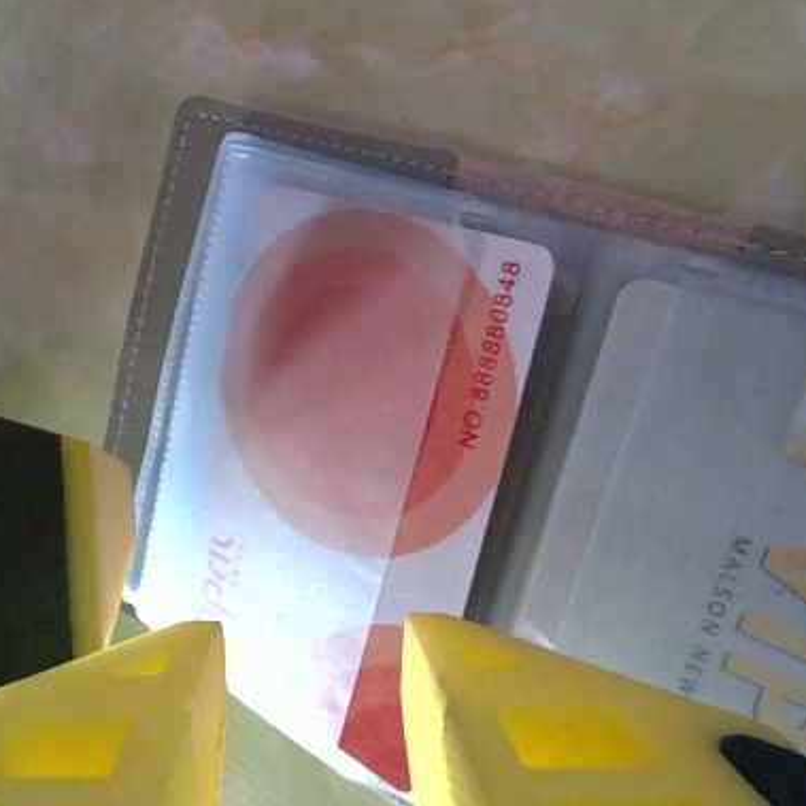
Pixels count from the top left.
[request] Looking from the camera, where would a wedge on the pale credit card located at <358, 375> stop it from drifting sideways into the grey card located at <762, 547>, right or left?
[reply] right
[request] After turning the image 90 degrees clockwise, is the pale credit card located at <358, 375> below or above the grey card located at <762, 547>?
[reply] above
